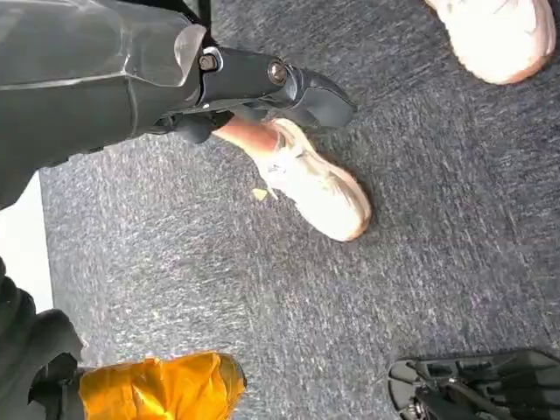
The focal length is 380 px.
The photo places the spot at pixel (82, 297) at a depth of 42in.
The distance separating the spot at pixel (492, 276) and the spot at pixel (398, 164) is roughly 8in.
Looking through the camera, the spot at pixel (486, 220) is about 20in away.
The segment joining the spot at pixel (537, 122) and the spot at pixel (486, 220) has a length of 5in.
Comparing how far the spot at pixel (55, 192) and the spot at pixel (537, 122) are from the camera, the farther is the spot at pixel (55, 192).
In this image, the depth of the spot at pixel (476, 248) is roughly 20in.
